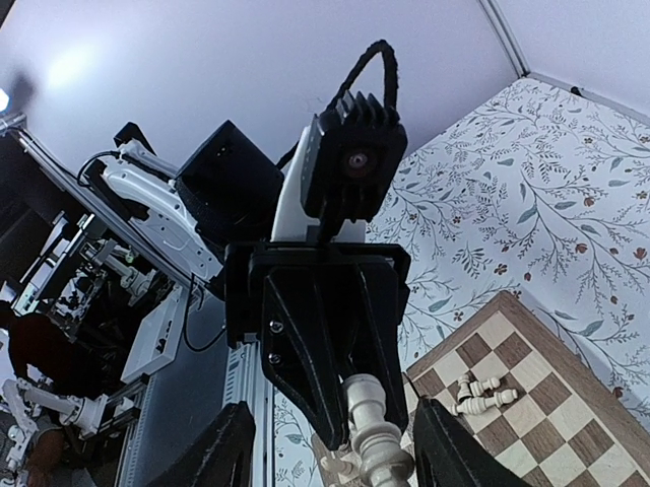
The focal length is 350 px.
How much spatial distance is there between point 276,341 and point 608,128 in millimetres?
549

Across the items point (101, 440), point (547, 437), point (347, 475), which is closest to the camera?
point (547, 437)

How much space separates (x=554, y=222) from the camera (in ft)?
1.227

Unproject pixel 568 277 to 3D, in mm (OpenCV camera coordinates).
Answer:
(268, 41, 319)

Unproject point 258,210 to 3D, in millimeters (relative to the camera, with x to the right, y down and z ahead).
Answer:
(-45, -20, 225)

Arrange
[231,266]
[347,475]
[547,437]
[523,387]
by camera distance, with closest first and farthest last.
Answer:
[231,266] → [547,437] → [523,387] → [347,475]

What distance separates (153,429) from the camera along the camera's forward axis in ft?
2.187

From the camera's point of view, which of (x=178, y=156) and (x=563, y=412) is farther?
(x=178, y=156)

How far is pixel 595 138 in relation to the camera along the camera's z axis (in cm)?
39.5

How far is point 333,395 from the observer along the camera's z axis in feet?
0.380

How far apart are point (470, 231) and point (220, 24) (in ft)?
1.965

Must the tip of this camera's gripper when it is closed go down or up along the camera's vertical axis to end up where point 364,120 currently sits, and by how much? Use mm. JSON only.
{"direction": "up", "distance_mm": 96}

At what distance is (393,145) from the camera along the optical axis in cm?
12.9

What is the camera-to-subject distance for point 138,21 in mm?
537

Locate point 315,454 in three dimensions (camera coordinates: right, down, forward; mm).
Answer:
(-14, 270, 381)

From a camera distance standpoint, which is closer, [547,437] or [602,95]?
[547,437]

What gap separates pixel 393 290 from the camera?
0.519 feet

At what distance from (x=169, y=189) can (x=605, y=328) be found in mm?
460

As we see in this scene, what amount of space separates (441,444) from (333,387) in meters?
0.057

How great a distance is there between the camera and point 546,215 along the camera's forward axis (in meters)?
0.387

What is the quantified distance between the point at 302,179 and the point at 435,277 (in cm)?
35.8

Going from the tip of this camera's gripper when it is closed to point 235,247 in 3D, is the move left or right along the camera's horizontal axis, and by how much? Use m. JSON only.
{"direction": "left", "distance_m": 0.046}

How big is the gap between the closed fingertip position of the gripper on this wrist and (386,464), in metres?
0.022

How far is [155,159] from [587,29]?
648 millimetres

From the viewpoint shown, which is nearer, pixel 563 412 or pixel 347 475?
pixel 563 412

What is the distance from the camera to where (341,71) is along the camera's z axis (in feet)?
2.167

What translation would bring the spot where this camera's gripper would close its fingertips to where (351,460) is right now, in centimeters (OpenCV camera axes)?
(2.6, 18.7, 23.2)
